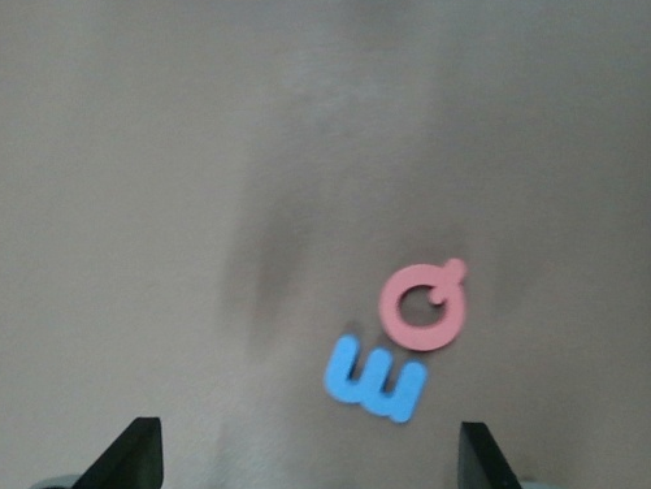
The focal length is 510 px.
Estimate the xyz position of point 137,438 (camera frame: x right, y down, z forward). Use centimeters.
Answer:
(-5.2, 5.4, 13.9)

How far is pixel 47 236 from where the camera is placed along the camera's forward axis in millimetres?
213

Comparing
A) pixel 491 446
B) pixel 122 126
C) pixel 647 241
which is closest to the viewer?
pixel 491 446

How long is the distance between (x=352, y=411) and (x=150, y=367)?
0.279ft

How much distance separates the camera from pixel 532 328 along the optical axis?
0.631ft

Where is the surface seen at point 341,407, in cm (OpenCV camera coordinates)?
(0.6, 6.5, 20.0)

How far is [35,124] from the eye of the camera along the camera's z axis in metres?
0.213

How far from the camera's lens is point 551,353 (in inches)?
7.54

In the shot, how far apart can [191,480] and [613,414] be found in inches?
6.73

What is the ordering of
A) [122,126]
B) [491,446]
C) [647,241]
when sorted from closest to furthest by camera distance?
[491,446], [647,241], [122,126]

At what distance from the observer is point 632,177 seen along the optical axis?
0.189m

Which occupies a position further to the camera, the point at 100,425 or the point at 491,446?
the point at 100,425

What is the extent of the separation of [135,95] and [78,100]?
0.025 metres

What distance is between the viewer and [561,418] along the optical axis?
0.626 feet

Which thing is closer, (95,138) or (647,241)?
(647,241)

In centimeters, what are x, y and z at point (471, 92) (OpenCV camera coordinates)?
(5.7, -5.9, 19.5)

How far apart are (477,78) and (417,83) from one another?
0.076 ft

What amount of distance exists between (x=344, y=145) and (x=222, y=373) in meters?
0.104

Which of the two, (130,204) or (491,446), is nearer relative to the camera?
(491,446)

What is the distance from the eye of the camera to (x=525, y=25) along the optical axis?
0.633 ft

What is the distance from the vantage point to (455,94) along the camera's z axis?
7.71 inches

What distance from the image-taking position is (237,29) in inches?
8.05

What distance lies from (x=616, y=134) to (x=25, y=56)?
240 mm
